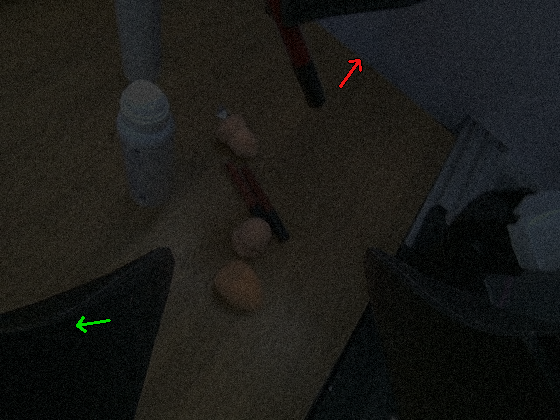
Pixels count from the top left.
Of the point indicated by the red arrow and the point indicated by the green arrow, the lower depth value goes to the point indicated by the green arrow.
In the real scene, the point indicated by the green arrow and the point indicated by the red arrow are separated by 59 cm, point to point.
